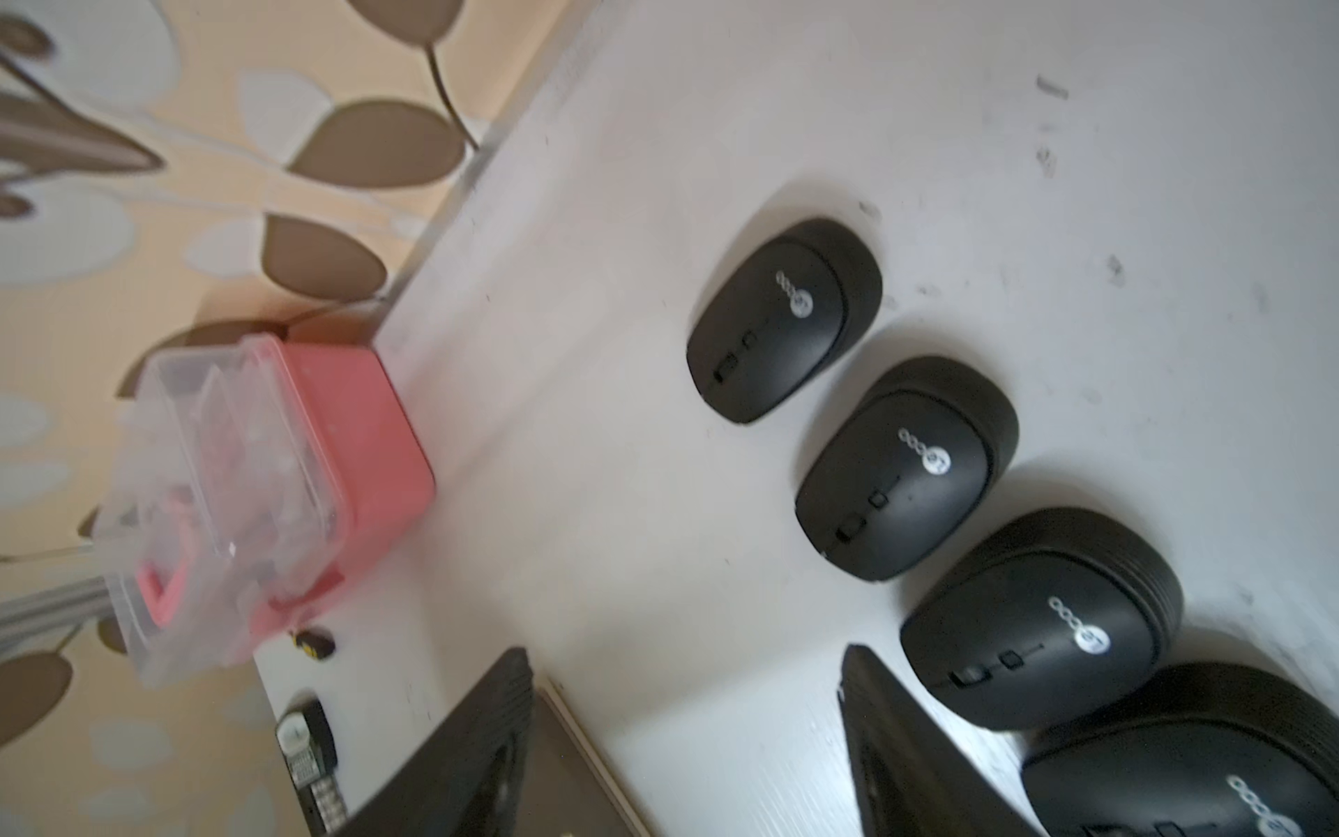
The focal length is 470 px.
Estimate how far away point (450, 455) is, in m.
0.353
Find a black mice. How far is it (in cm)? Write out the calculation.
Position in the image: (905, 468)
Edges: (832, 563), (981, 376)
Size in pixels = √((981 - 832)² + (563 - 376)²) = 239 px
True size ≈ 9.4 cm
Depth = focal length × true size / size in pixels = 470 × 9.4 / 239 = 18.5 cm
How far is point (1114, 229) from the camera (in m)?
0.168
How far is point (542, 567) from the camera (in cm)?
31.8
